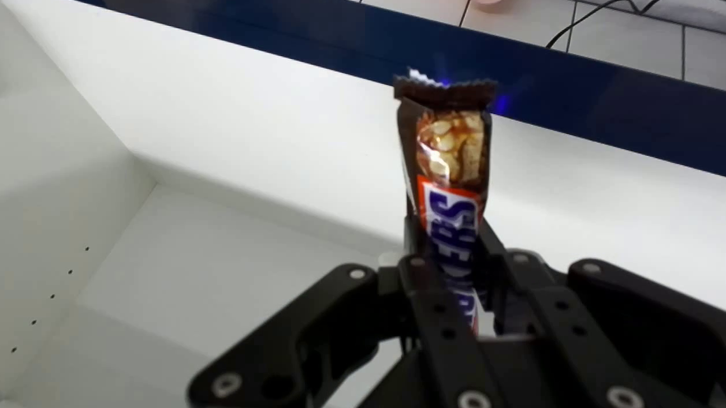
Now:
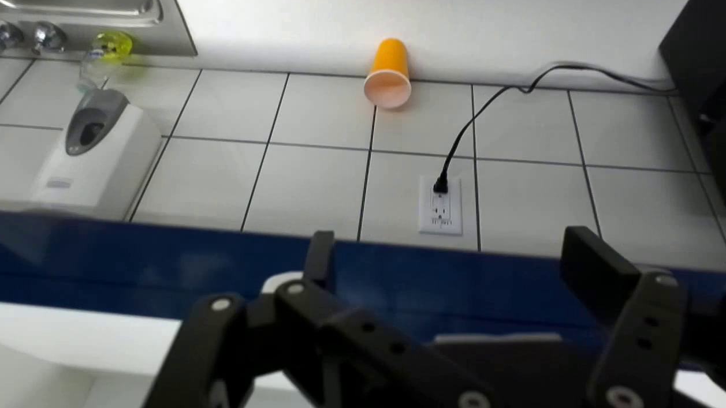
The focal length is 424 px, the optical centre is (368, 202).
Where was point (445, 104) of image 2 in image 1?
[543, 14]
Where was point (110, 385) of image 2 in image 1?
[170, 193]
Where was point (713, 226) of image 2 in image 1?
out of view
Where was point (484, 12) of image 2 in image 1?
out of view
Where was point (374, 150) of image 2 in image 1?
hidden
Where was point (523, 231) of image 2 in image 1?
hidden
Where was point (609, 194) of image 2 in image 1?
hidden
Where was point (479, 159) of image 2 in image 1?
hidden
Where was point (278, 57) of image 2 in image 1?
out of view
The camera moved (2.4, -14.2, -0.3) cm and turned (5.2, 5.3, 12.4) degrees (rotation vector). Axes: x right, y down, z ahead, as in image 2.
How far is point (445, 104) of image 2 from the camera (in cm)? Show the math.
Same point in image 1: (543, 14)
Lens distortion: small
Corrected for the turn = (543, 14) rotated by (-5.2, -5.3, -12.4) degrees = (456, 36)
Disparity in y = 36 − 104 = -68 px
Pixels from centre = 36 − 202 = -166 px
Depth = (focal length × move down − pixels from centre × move ahead) / disparity = (424 × (-14.2) − (-166) × (-0.3)) / (-68) = (-6020.8 − 49.8) / (-68) = -6070.6 / (-68) = 89.3 cm
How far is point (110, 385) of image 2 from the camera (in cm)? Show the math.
Same point in image 1: (170, 193)
Lens distortion: small
Corrected for the turn = (170, 193) rotated by (-5.2, -5.3, -12.4) degrees = (126, 281)
Disparity in y = 281 − 385 = -104 px
Pixels from centre = 281 − 202 = 79 px
Depth = (focal length × move down − pixels from centre × move ahead) / disparity = (424 × (-14.2) − 79 × (-0.3)) / (-104) = (-6020.8 − (-23.7)) / (-104) = -5997.1 / (-104) = 57.7 cm
